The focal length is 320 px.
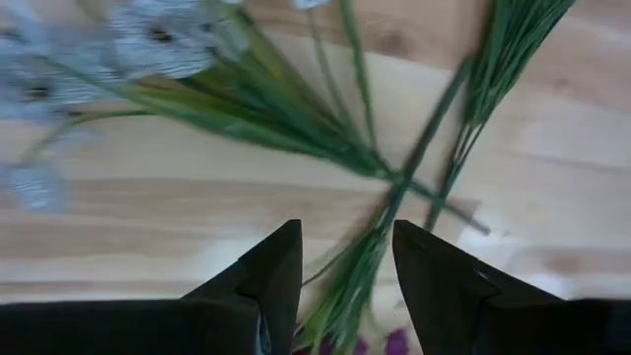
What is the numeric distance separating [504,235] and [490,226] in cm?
2.7

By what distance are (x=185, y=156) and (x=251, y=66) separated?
0.066 metres

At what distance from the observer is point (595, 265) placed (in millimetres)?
387

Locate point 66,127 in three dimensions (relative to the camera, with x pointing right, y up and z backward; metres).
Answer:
(-0.129, 0.027, -0.162)

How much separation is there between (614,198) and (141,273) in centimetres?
43.3

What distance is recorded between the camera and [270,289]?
0.064 meters

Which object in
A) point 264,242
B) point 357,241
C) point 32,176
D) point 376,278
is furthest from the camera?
point 376,278

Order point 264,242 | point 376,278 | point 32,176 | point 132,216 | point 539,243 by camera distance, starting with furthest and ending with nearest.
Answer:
point 539,243 → point 376,278 → point 132,216 → point 32,176 → point 264,242

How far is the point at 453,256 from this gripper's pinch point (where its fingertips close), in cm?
4.0

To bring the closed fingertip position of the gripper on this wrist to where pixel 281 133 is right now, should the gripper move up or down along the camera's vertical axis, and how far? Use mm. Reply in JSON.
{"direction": "up", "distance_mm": 47}

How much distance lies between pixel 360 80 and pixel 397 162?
6.8 centimetres

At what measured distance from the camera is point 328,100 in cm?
18.5

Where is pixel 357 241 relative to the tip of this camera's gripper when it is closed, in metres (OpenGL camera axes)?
(0.022, -0.030, -0.152)

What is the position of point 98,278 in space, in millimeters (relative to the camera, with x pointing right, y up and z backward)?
(-157, -69, -225)

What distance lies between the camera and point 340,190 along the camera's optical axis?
0.745 ft

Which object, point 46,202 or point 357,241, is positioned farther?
point 357,241

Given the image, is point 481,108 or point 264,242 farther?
point 481,108

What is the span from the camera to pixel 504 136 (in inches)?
9.16

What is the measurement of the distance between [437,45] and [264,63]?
98 mm

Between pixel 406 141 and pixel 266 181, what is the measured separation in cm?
9.7

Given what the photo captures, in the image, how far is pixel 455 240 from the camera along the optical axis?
0.292 meters

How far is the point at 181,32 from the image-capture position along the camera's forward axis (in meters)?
0.149

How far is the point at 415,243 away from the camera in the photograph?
0.086 meters

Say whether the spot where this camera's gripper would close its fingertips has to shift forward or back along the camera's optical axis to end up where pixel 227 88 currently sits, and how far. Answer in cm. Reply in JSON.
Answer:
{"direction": "forward", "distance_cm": 5.8}

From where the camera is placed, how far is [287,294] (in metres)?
0.079

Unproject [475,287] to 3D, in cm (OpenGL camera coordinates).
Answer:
(3.1, -2.1, -6.2)

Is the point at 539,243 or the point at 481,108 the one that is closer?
the point at 481,108
